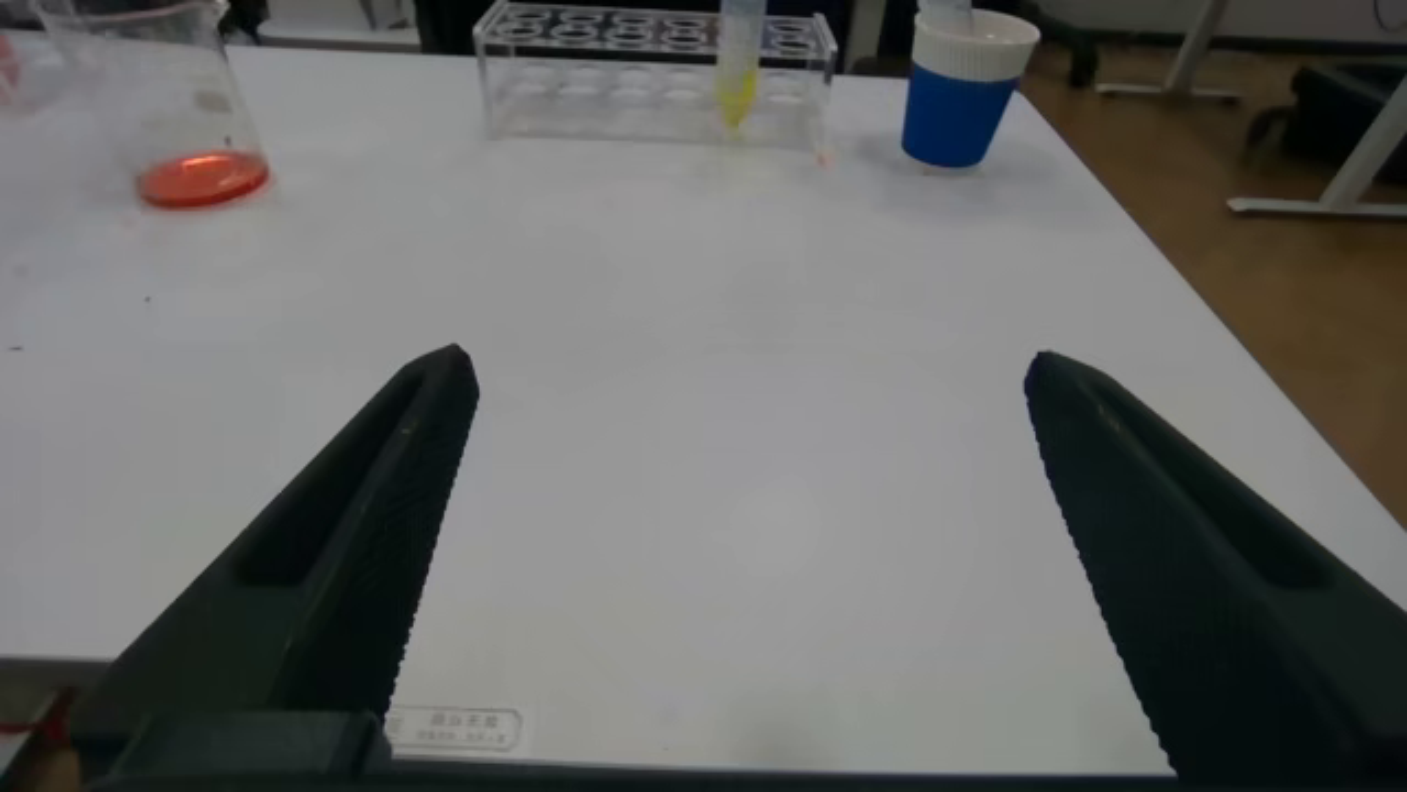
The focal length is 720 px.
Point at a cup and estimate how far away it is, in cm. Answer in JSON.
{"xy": [970, 64], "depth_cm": 44.2}
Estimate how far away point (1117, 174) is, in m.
2.19
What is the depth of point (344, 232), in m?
0.41
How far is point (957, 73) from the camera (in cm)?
44.7
